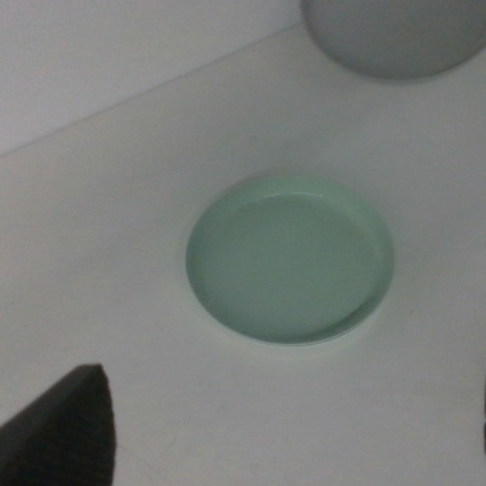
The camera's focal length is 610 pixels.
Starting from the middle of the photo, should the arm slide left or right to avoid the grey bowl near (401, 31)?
left
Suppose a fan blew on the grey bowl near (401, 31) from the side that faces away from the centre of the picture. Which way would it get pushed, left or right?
left
